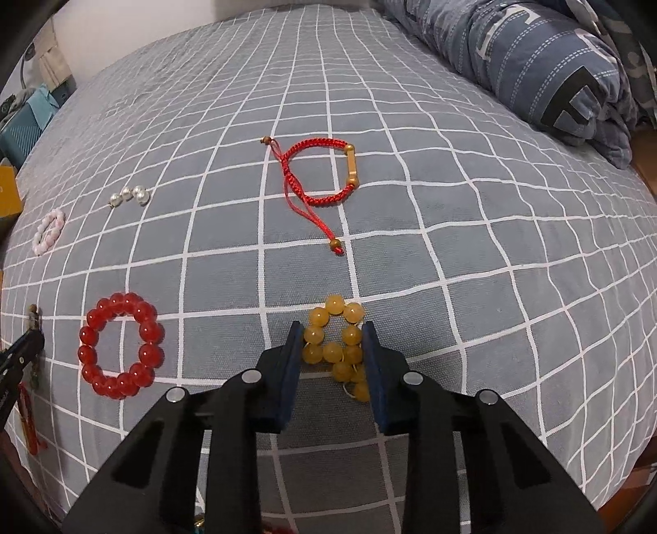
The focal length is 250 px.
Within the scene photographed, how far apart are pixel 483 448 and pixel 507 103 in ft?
1.548

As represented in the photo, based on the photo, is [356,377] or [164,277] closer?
[356,377]

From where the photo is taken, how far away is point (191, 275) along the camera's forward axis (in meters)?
0.131

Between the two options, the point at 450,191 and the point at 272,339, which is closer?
the point at 272,339

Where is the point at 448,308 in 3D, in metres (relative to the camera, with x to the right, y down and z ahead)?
(0.060, 0.022, 0.124)

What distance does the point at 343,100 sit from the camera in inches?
9.13

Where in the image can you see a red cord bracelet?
[323,173]

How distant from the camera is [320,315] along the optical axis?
0.402 feet

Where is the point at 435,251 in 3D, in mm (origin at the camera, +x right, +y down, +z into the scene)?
(58, -9, 140)

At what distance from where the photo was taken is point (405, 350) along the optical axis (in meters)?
0.116

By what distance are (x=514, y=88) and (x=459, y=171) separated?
278 millimetres

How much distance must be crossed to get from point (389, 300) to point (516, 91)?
0.395 meters

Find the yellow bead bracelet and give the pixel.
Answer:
(336, 333)

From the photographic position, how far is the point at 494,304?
0.124 meters

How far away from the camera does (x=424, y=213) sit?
15.2cm

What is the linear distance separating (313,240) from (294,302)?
38 mm

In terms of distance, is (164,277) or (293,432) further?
(164,277)

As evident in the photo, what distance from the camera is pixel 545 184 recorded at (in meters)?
0.167

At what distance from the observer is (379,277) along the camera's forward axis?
0.134 metres
